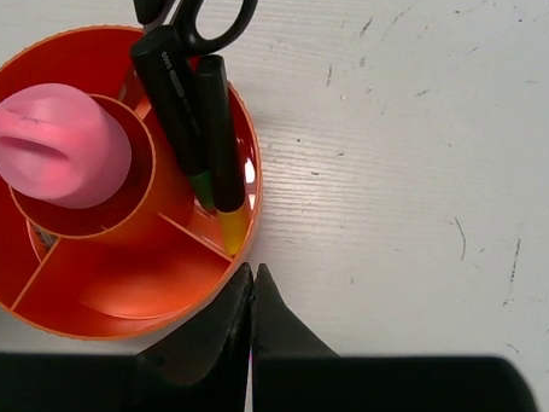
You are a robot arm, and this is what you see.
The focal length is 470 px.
Prompt: Say the depth of the cup at <128, 276>. No need to be exact.
Response: 281 mm

Prompt: What's the as-the-crow-flies distance from the spot at <252, 189> to the spot at <190, 19>? No need to be exact.
Response: 83 mm

Prompt: If you stretched a string from the spot at <4, 324> straight to the cup at <128, 276>, how long would it be? No need to be exact.
Response: 98 mm

Prompt: Who's farther from the camera here, the spot at <4, 324> or the spot at <190, 19>?
Response: The spot at <4, 324>

